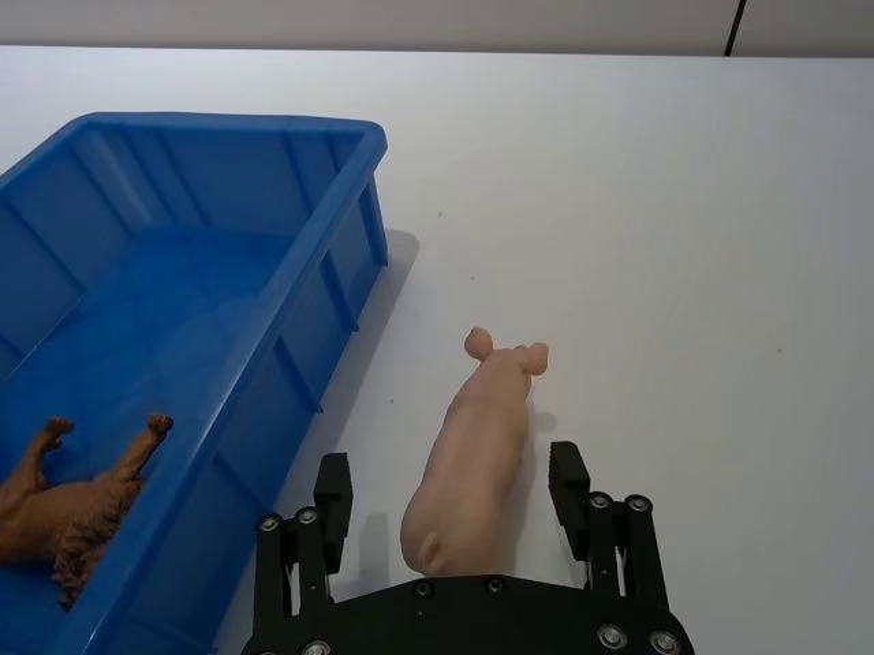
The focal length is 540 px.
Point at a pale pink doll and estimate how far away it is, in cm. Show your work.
Pixel: (478, 452)
Opposite edges: (431, 446), (519, 468)
Span in the image = sqrt((519 - 431)^2 + (468 - 446)^2) = 91 px
Real span: about 2.8 cm
Distance from the camera = focal length * real span / span in the image = 540 * 2.8 / 91 = 16.6 cm
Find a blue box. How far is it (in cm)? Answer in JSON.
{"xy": [206, 126], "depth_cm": 27.0}
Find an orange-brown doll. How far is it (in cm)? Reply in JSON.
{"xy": [68, 506], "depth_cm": 18.1}
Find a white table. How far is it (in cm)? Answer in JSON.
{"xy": [683, 205], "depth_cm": 30.1}
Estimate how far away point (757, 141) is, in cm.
33.2
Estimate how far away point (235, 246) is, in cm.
31.2
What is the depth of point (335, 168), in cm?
26.9
